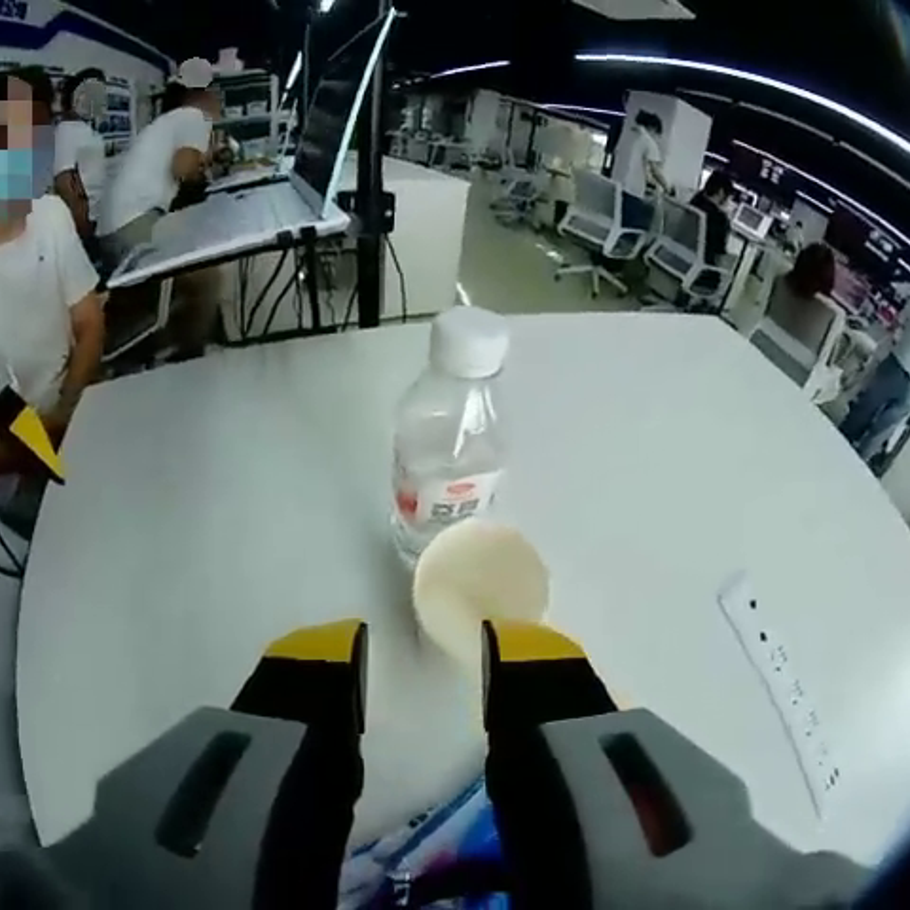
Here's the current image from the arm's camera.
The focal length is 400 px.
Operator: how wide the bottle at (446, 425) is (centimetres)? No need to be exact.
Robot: 5 cm.
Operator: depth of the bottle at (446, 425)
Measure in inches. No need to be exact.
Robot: 7 in.
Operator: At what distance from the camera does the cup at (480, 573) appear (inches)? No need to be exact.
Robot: 8 in.
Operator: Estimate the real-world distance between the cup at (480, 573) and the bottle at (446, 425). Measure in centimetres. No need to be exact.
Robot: 8 cm.
